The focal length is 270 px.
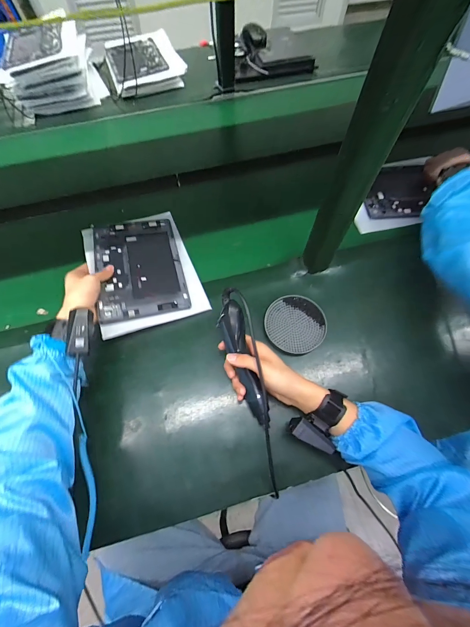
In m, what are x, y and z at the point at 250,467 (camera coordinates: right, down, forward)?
(0.025, 0.249, 0.433)

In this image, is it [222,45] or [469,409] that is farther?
[222,45]

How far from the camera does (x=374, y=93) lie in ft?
0.929

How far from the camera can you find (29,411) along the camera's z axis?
335 mm

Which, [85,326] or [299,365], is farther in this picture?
[299,365]

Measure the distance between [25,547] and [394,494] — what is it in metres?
0.437

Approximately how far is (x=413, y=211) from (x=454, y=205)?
18.1cm

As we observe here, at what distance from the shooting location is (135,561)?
517 mm

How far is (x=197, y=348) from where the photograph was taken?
0.506 metres

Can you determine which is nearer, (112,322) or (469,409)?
(112,322)

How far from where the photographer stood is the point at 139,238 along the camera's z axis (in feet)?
1.977

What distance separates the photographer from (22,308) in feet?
1.819

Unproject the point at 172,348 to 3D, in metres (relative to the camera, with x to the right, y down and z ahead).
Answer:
(-0.117, 0.065, 0.505)

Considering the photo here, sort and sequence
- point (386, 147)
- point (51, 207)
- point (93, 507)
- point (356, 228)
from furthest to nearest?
point (51, 207) > point (356, 228) > point (93, 507) > point (386, 147)

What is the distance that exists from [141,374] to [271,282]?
327 millimetres

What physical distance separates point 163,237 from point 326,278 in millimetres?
376

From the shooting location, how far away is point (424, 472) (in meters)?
0.355

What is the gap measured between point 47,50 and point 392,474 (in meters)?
1.276

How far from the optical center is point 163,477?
0.431 meters

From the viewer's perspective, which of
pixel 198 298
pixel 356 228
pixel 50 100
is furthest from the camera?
pixel 50 100

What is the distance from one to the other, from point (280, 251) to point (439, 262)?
0.282 m

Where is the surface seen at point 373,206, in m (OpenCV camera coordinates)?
(0.331, -0.257, 0.643)

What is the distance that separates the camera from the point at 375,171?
35.4 centimetres
